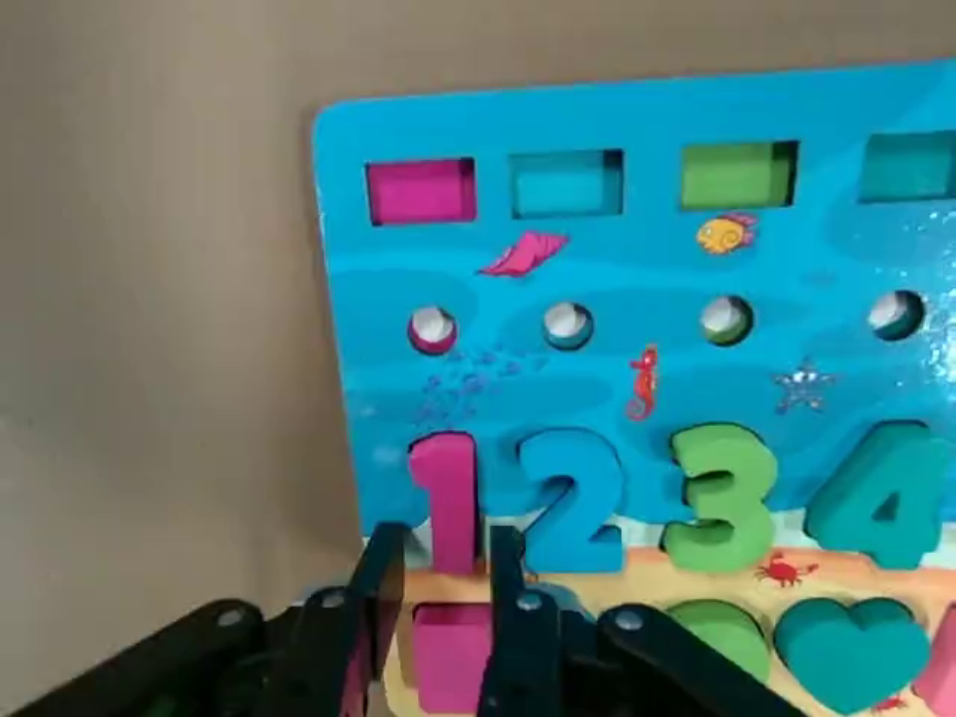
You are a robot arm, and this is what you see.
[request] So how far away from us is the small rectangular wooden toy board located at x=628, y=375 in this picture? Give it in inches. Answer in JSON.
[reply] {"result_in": 5.5}
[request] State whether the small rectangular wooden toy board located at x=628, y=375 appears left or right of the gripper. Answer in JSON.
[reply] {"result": "right"}
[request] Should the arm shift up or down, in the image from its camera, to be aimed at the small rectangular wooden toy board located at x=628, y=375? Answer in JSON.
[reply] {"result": "up"}
